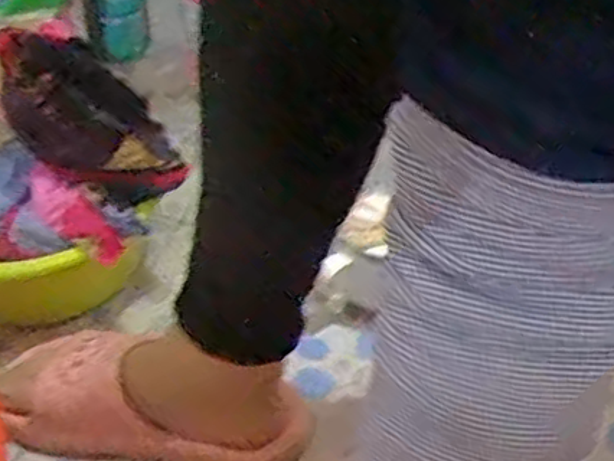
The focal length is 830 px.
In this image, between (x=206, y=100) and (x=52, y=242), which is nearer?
(x=206, y=100)

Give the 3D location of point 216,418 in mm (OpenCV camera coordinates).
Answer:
(-68, 142, 620)

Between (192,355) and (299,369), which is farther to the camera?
(299,369)

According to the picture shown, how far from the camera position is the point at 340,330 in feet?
2.343

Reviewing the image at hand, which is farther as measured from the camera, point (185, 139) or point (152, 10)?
point (152, 10)

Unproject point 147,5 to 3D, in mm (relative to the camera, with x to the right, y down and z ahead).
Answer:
(-187, -265, 992)

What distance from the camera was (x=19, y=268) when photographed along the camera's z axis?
2.090 ft

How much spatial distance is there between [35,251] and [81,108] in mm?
113

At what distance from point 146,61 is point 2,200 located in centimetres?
38.6

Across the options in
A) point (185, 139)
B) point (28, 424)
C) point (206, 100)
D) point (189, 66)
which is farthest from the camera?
point (189, 66)

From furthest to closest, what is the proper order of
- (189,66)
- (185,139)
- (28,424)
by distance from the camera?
1. (189,66)
2. (185,139)
3. (28,424)

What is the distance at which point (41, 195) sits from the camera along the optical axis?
65.4cm

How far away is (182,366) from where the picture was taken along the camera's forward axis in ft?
2.029

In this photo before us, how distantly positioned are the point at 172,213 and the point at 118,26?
0.955 feet

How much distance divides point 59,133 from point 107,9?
1.267ft

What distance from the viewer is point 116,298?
75.4 centimetres

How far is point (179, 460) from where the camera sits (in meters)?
0.613

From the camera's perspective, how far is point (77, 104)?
2.029 feet

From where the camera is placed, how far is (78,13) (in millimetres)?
889

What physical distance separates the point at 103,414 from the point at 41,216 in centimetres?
16.1

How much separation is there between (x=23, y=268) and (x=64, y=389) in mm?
102

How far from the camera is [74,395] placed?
0.604 meters

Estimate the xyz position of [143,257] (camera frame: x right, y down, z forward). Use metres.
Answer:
(-0.157, 0.026, 0.799)
